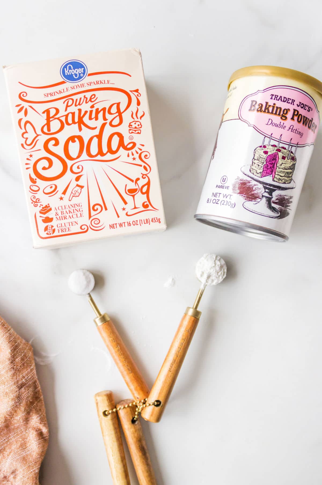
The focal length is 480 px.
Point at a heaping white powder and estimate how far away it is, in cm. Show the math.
Position in the image: (211, 269)
Endpoints: (201, 285), (218, 256)
Apparent span = sqrt((218 - 201)**2 + (285 - 256)**2) = 34 px
True span ~ 2.4 cm
Depth = focal length * true span / apparent span = 480 * 2.4 / 34 = 33.9 cm
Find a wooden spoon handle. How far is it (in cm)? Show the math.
Position in the image: (170, 368)
Endpoints: (149, 420), (199, 313)
Apparent span = sqrt((199 - 149)**2 + (420 - 313)**2) = 118 px
True span ~ 8.1 cm
Depth = focal length * true span / apparent span = 480 * 8.1 / 118 = 32.9 cm
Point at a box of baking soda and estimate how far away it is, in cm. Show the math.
Position in the image: (86, 148)
Endpoints: (70, 58), (100, 237)
Apparent span = sqrt((100 - 70)**2 + (237 - 58)**2) = 181 px
True span ~ 12.0 cm
Depth = focal length * true span / apparent span = 480 * 12.0 / 181 = 31.8 cm
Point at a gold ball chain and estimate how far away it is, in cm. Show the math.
Position in the image: (138, 408)
Endpoints: (102, 414), (160, 402)
Apparent span = sqrt((160 - 102)**2 + (414 - 402)**2) = 59 px
True span ~ 4.1 cm
Depth = focal length * true span / apparent span = 480 * 4.1 / 59 = 33.4 cm
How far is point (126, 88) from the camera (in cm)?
31.7
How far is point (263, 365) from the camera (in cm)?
35.5
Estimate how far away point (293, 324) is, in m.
0.357
